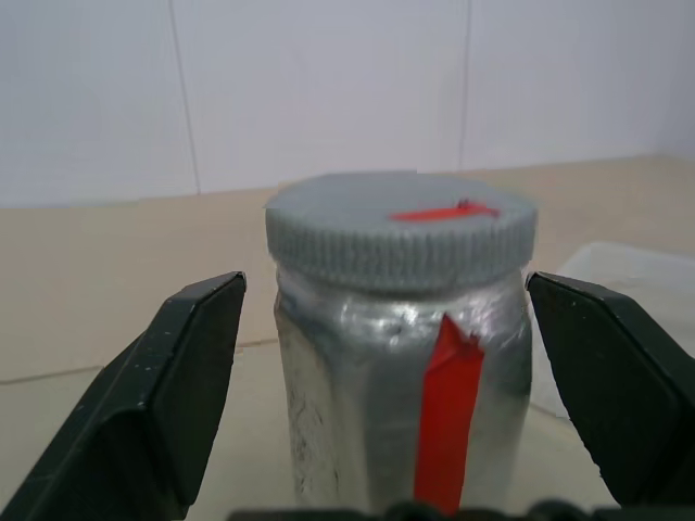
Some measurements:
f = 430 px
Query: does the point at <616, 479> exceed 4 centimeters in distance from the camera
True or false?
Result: true
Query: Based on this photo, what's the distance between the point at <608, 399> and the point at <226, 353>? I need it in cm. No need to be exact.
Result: 7 centimeters
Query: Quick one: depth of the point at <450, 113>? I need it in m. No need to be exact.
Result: 0.58 meters
